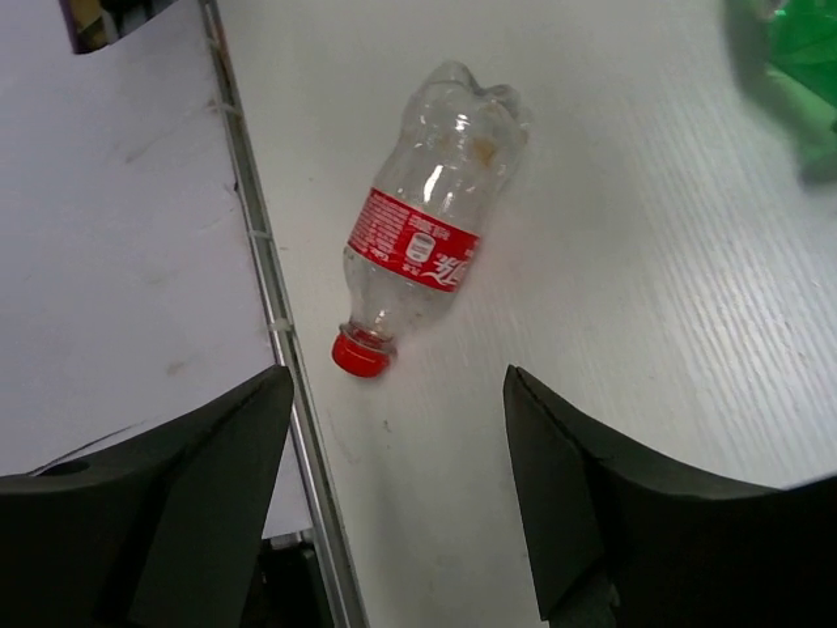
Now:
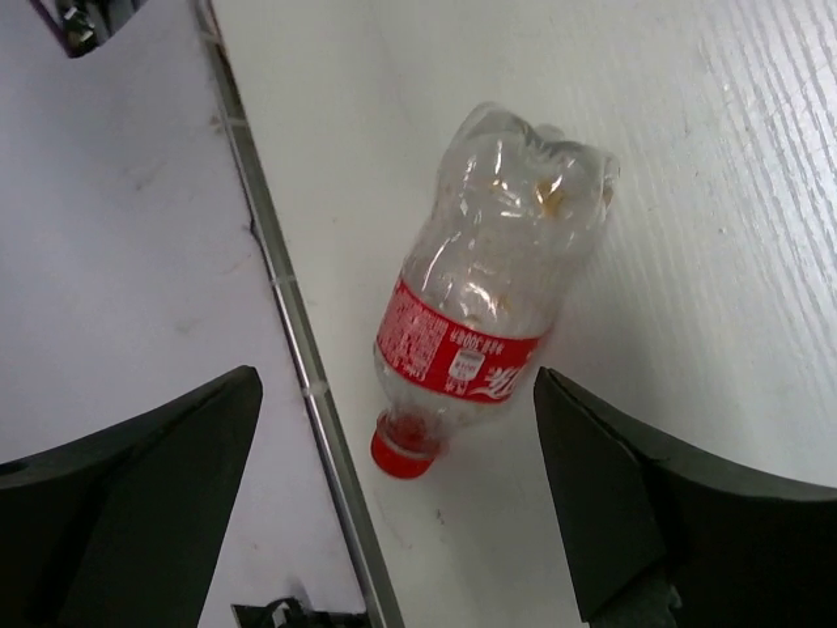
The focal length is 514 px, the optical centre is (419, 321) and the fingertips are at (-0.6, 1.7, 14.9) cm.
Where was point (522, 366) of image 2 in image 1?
[463, 261]
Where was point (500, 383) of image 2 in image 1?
[445, 270]
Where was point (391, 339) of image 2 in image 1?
[361, 232]
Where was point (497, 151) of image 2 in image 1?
[449, 91]
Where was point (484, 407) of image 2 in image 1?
[431, 296]
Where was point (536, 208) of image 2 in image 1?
[477, 132]
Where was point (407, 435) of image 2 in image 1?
[365, 336]
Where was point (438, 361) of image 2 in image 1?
[399, 243]
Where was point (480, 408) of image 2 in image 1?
[428, 298]
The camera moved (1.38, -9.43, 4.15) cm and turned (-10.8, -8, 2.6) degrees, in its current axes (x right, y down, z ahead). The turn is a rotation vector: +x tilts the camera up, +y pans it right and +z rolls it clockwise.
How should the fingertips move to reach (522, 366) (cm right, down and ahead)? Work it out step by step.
In image 1: (463, 261)
Lens distortion: small
With the camera's turn undone = (463, 261) rotated by (10.8, 8, -2.6) degrees = (535, 153)
Shift in y = 153 - 366 = -213 px
Pixels from centre = 153 - 321 = -168 px
Depth = (focal length * move down - pixels from centre * move ahead) / shift = (514 * (-9.43) - (-168) * 4.15) / (-213) = (-4847.02 - (-697.2)) / (-213) = -4149.82 / (-213) = 19.5 cm
Right of the camera = (x - centre x) * depth / focal length = (522 - 419) * 19.5 / 514 = 3.9 cm
Down from the camera = (y - centre y) * depth / focal length = (366 - 321) * 19.5 / 514 = 1.7 cm
From the fingertips = (right, down, depth) - fingertips = (3.9, 1.7, 19.5) - (-0.6, 1.7, 14.9) = (4.5, 0.0, 4.6) cm
Between the fingers? no
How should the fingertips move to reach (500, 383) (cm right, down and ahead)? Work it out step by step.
In image 1: (445, 270)
Lens distortion: small
With the camera's turn undone = (445, 270) rotated by (10.8, 8, -2.6) degrees = (516, 164)
Shift in y = 164 - 383 = -219 px
Pixels from centre = 164 - 321 = -157 px
Depth = (focal length * move down - pixels from centre * move ahead) / shift = (514 * (-9.43) - (-157) * 4.15) / (-219) = (-4847.02 - (-651.55)) / (-219) = -4195.47 / (-219) = 19.2 cm
Right of the camera = (x - centre x) * depth / focal length = (500 - 419) * 19.2 / 514 = 3.0 cm
Down from the camera = (y - centre y) * depth / focal length = (383 - 321) * 19.2 / 514 = 2.3 cm
From the fingertips = (right, down, depth) - fingertips = (3.0, 2.3, 19.2) - (-0.6, 1.7, 14.9) = (3.6, 0.6, 4.3) cm
Between the fingers? no
